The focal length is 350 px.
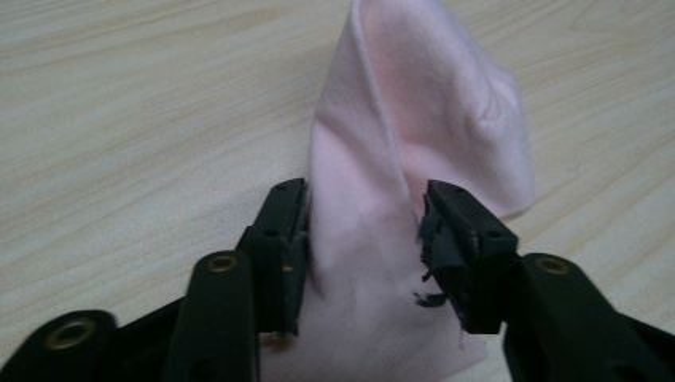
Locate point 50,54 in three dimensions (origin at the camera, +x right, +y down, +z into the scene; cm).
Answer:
(-10.8, -5.1, 12.9)

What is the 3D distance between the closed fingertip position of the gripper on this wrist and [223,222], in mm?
48

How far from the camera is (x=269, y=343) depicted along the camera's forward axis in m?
0.088

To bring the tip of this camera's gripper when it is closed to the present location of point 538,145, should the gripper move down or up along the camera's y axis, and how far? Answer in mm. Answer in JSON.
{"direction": "up", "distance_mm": 23}

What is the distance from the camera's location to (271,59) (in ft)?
0.436

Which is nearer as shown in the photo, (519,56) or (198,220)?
(198,220)

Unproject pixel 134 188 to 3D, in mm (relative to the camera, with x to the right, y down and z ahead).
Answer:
(-68, -1, 116)

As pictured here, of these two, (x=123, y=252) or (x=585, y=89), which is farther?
(x=585, y=89)

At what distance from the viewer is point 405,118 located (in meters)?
0.093

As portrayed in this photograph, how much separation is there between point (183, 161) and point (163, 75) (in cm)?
3.7

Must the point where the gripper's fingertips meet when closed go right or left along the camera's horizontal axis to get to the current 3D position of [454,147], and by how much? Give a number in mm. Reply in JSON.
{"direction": "right", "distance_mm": 21}

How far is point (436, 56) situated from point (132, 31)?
11.7 centimetres

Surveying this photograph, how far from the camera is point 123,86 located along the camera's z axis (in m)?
0.127

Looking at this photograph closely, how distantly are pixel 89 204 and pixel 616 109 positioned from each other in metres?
0.196

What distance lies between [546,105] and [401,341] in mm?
106

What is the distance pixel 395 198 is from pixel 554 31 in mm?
115

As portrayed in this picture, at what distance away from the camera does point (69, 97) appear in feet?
0.408

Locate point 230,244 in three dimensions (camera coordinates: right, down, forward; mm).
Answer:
(-34, 18, 112)

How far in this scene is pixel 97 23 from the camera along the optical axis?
0.134 metres

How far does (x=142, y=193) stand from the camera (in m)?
0.115

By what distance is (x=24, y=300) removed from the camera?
104 mm

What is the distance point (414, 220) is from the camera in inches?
3.67

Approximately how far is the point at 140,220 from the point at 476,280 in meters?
0.103

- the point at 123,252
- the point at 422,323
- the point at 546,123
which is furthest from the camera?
the point at 546,123

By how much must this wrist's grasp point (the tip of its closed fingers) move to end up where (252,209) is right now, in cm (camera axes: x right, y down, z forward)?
(-3.9, 0.0, 0.3)

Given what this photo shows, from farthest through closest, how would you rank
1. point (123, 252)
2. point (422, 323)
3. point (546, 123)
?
point (546, 123)
point (123, 252)
point (422, 323)

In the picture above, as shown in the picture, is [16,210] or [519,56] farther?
[519,56]
